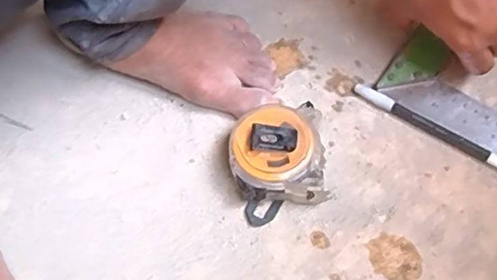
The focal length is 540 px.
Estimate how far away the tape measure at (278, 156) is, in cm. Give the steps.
Opposite edges: (264, 104), (264, 225)
Actual size ≈ 9.7 cm
Apparent size = 225 − 104 = 121 px
Depth = focal length × actual size ÷ apparent size = 540 × 9.7 ÷ 121 = 43.3 cm
